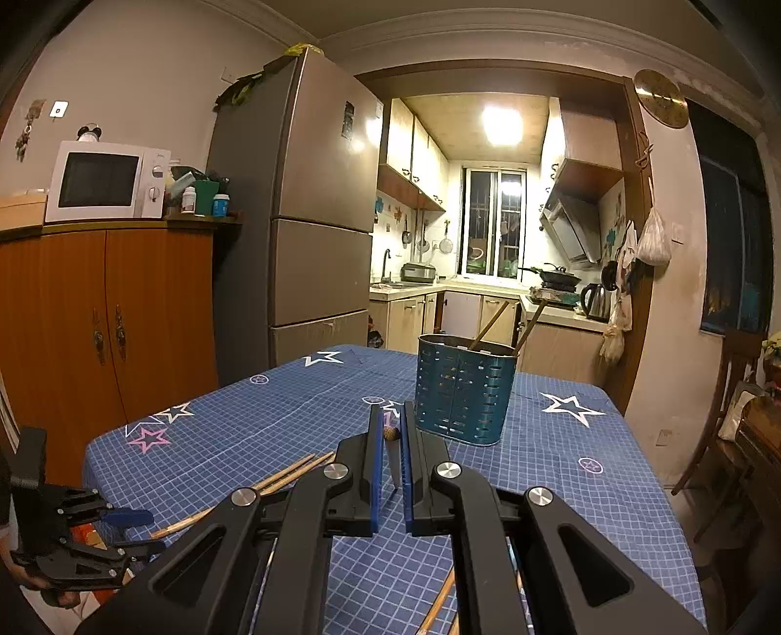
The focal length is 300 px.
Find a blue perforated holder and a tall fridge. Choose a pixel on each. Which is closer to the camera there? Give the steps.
Blue perforated holder: pixel (462, 389), depth ≈ 40.9 cm
Tall fridge: pixel (297, 151), depth ≈ 82.0 cm
Compare the depths: 40.9 < 82.0
Closer: blue perforated holder
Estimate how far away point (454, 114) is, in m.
2.019
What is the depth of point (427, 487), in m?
0.077
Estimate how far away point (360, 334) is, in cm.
135.8
